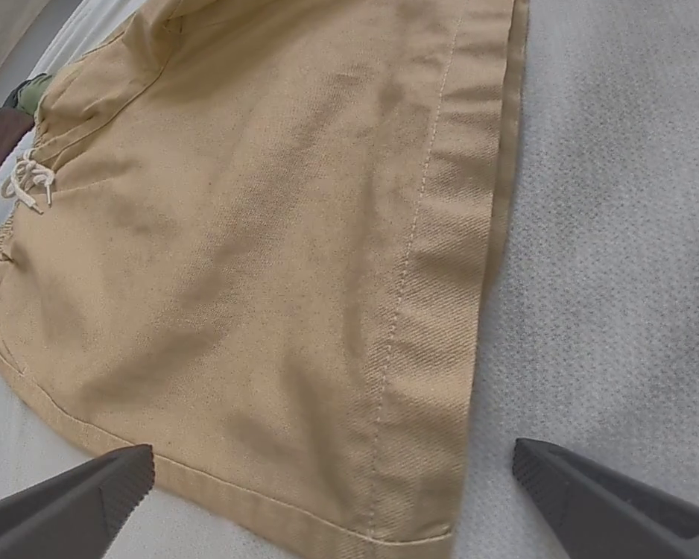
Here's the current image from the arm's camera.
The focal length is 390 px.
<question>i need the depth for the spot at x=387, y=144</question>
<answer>Looks like 13.1 cm.</answer>
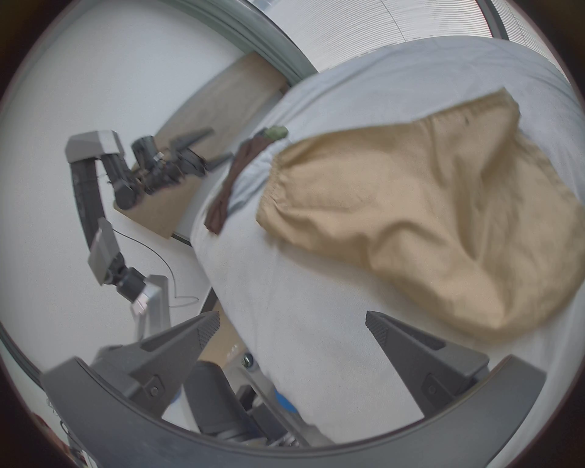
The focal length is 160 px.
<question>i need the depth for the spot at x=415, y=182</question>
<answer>Looks like 15.9 cm.</answer>
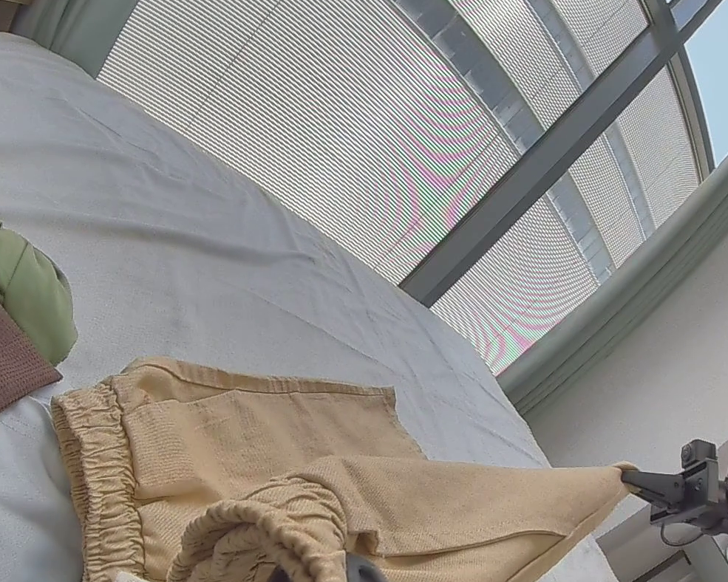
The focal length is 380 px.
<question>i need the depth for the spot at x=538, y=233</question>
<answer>Looks like 156.6 cm.</answer>
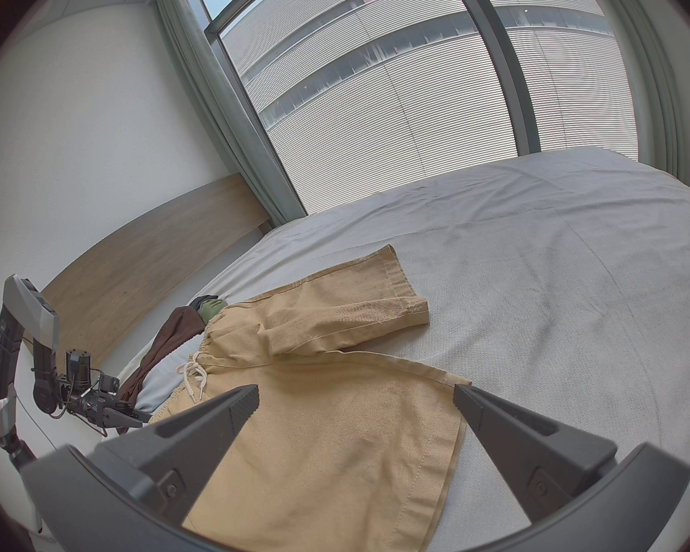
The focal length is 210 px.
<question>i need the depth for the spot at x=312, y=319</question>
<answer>Looks like 24.0 cm.</answer>
